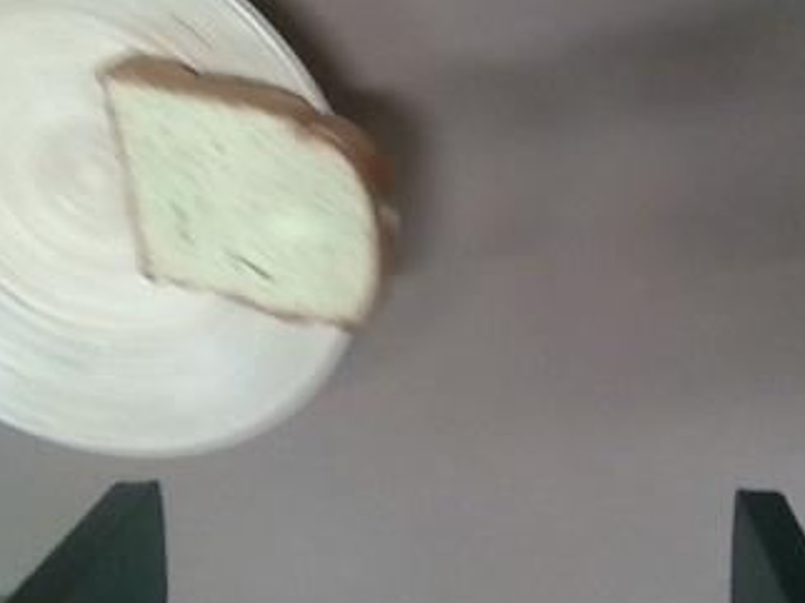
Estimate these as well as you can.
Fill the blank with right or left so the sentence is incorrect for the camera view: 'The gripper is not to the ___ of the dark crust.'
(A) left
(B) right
B

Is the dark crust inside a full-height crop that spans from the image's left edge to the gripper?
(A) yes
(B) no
A

